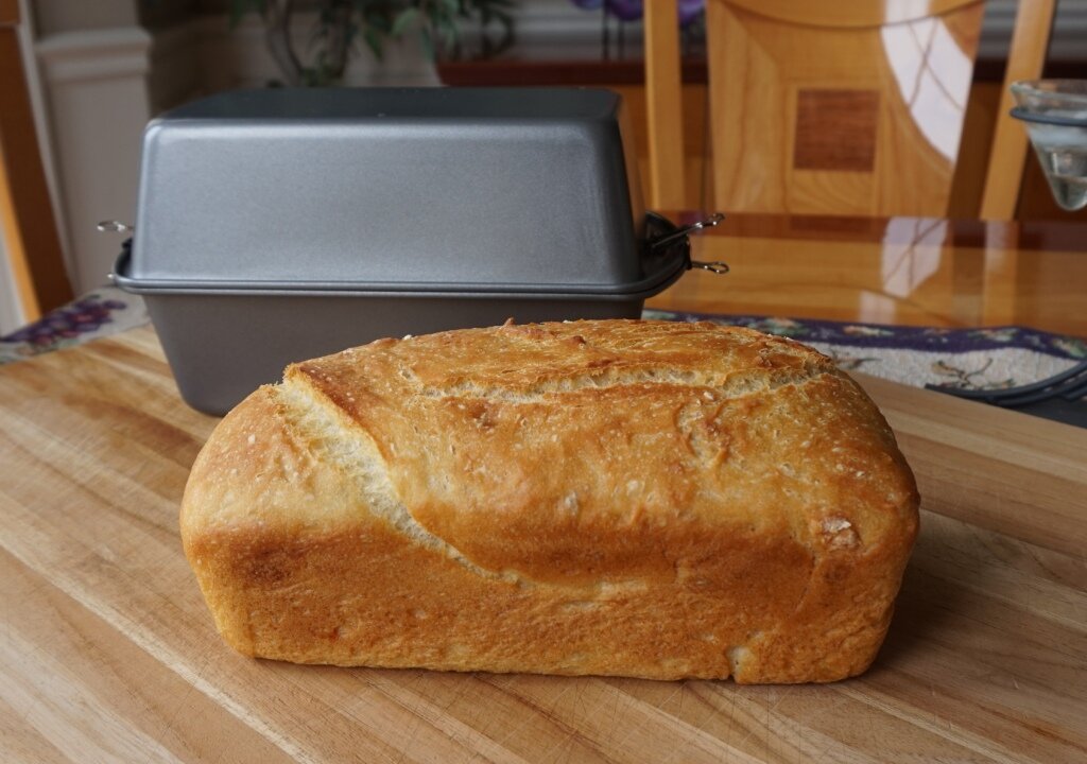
**Jaw opening for the golden brown bread crust?**
~10.7 cm

**I'd like the real length of the golden brown bread crust, please.**
~23.0 cm

**What's the distance to the golden brown bread crust from the camera position?**
~50.9 cm

